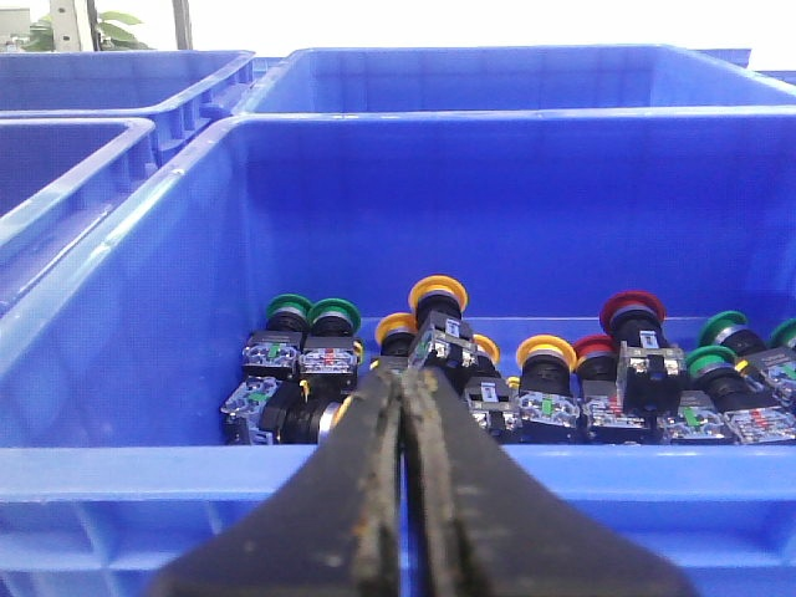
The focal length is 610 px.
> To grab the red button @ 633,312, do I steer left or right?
right
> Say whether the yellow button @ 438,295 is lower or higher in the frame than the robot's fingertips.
higher
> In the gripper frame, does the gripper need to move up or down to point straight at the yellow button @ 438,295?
down
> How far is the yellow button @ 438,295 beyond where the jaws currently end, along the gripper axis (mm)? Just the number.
271
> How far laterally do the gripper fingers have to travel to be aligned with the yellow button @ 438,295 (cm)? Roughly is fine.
3 right
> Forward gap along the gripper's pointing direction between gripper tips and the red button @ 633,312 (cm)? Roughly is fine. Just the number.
25
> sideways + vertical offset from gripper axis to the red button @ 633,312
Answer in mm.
147 right, 83 down
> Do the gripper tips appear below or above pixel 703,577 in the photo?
above
